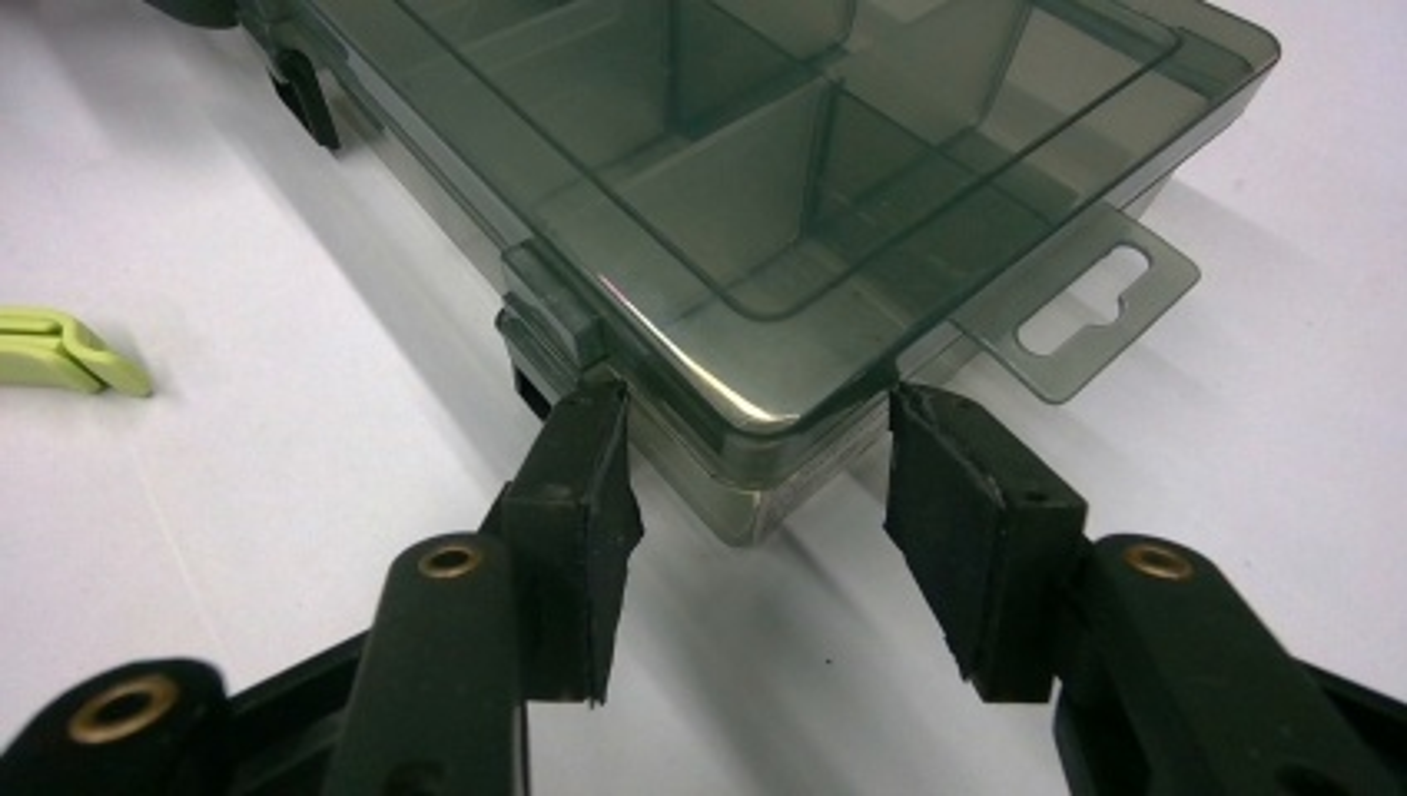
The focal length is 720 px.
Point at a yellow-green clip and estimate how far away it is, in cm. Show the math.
Pixel: (54, 356)
Edge pixels: (72, 387), (79, 324)
Apparent size = √((79 - 72)² + (387 - 324)²) = 63 px
True size ≈ 1.2 cm
Depth = focal length × true size / apparent size = 720 × 1.2 / 63 = 13.7 cm
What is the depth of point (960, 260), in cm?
10.5
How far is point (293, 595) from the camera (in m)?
0.122
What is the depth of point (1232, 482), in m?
0.135
